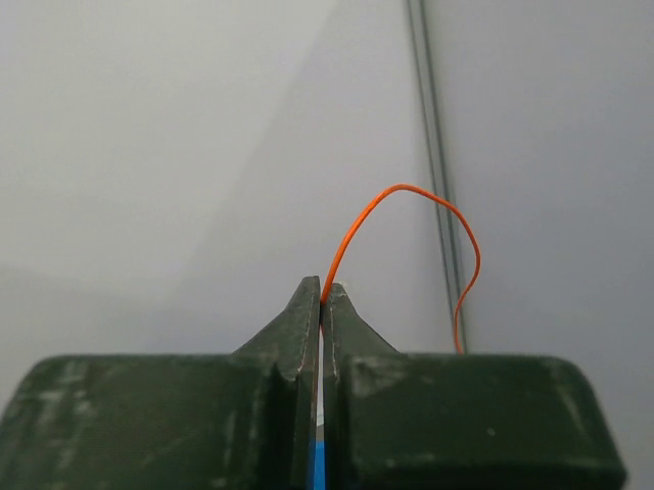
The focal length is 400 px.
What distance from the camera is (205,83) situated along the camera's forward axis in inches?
24.61

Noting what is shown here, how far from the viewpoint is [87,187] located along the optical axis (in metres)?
0.64

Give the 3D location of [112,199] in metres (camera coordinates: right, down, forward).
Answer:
(-0.357, -0.074, 0.657)

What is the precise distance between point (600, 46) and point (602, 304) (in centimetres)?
27.8

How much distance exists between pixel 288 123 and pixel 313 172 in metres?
0.09

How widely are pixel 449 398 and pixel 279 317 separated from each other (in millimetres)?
74

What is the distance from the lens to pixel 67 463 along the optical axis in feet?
0.10

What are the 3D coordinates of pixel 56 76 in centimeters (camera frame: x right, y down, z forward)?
(-39.9, -24.7, 58.1)

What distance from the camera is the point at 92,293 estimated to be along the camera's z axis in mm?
706

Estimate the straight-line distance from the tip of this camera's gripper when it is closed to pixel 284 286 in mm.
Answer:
640

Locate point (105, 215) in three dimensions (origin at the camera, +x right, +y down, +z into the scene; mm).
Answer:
(-372, -48, 664)

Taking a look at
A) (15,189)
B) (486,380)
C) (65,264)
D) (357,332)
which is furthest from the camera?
(65,264)

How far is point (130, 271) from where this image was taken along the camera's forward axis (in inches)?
27.78

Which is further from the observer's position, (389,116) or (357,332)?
(389,116)

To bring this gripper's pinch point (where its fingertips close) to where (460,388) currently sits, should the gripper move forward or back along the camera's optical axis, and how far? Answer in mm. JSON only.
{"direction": "back", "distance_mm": 116}

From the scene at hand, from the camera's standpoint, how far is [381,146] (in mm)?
720

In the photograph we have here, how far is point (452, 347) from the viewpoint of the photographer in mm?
941

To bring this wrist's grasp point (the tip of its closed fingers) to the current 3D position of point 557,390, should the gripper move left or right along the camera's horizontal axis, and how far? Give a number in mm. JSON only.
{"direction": "right", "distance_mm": 22}

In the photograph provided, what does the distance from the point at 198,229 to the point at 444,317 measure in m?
0.56

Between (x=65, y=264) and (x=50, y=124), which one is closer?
(x=50, y=124)

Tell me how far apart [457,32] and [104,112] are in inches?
21.58

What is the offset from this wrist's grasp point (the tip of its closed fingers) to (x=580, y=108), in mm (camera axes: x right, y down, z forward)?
(270, -162, 270)

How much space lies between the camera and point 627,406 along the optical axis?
1.529 feet

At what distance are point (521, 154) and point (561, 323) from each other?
0.775ft

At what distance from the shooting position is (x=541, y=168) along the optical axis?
1.646 ft

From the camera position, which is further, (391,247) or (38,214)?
(391,247)

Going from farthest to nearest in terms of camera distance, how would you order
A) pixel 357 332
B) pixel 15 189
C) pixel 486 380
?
pixel 15 189 → pixel 357 332 → pixel 486 380
